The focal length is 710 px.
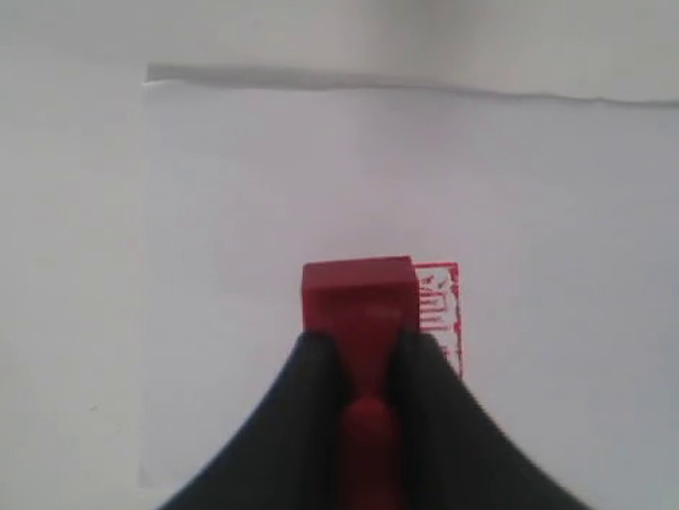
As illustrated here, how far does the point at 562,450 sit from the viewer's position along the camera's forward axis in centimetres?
17.6

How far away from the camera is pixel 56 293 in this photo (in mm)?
173

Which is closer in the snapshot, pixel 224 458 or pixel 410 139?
pixel 224 458

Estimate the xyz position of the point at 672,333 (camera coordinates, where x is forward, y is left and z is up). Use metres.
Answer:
(0.168, -0.078, -0.018)

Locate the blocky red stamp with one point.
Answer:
[358,300]

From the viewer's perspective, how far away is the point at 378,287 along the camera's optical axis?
117 mm

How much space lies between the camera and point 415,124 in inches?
6.32

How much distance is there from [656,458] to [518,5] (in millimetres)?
112

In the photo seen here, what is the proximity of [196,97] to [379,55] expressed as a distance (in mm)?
43

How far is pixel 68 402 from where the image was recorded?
182 mm

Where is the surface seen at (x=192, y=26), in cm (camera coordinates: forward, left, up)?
(15.5, 3.3, 5.1)

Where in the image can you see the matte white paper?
[560, 244]

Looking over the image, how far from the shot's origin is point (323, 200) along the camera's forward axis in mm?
166

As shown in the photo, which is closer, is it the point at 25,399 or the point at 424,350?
the point at 424,350

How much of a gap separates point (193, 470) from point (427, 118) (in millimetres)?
104

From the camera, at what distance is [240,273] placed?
171mm

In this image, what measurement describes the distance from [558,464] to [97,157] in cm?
13.2

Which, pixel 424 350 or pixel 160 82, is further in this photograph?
pixel 160 82

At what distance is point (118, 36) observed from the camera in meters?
0.16
